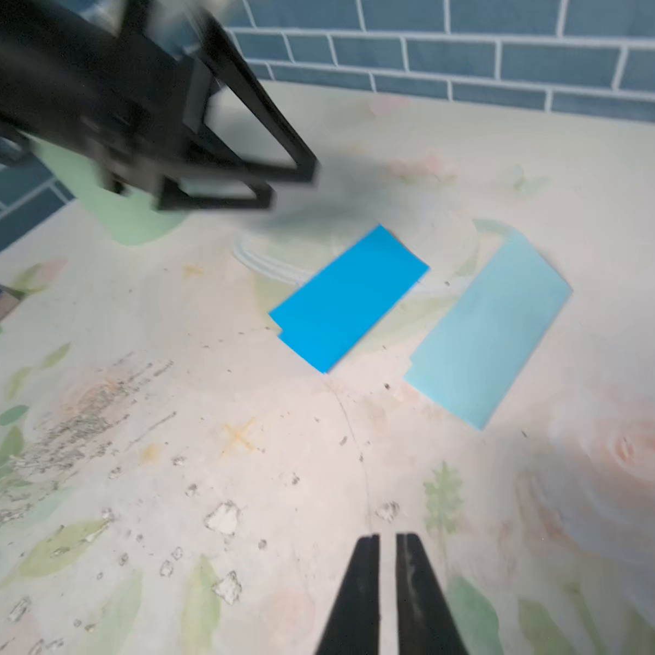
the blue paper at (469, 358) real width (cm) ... 6
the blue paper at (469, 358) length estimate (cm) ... 12
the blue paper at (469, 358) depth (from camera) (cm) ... 24
